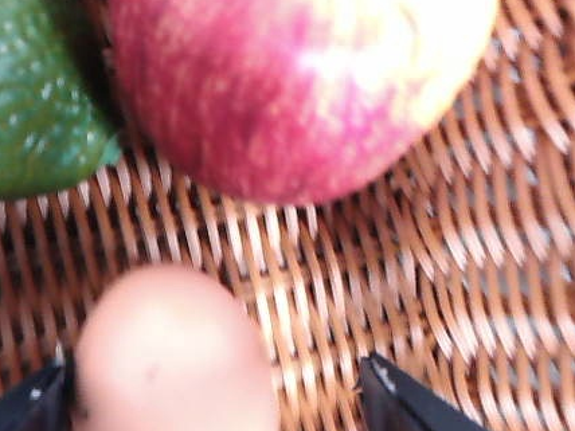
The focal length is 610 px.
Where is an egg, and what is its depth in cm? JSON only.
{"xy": [176, 423], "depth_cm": 11.7}
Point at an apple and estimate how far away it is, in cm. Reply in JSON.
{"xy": [293, 40], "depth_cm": 9.0}
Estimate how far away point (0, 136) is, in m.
0.113
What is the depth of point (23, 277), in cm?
15.3
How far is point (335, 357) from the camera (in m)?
0.163
